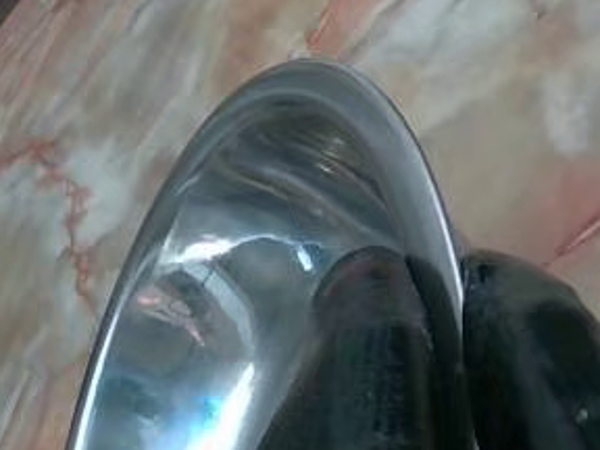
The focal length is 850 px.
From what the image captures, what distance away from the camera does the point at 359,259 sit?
3.65 inches

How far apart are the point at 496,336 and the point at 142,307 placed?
5.27 inches

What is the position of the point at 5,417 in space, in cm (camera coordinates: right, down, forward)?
(-12.5, 8.2, 36.6)

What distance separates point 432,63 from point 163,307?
0.362 ft

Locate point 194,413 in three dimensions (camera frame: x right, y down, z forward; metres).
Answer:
(-0.024, 0.043, 0.193)

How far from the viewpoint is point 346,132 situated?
0.13 meters

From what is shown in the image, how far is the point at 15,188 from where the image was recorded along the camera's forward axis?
52.6 centimetres

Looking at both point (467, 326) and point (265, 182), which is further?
point (265, 182)

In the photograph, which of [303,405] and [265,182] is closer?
[303,405]

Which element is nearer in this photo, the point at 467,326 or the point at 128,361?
the point at 467,326

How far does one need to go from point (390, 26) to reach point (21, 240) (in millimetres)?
273

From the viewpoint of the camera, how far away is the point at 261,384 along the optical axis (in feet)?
0.62

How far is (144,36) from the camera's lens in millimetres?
479

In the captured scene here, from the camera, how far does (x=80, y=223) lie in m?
0.41

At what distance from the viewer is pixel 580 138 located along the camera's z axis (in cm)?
18.9

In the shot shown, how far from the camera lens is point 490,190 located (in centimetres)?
20.0

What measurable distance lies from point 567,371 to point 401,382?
0.01 metres

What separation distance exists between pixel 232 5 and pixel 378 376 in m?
0.35

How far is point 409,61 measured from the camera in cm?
25.8

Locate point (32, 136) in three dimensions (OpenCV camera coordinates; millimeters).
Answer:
(-174, -58, 558)

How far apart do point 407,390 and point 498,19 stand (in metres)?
0.19
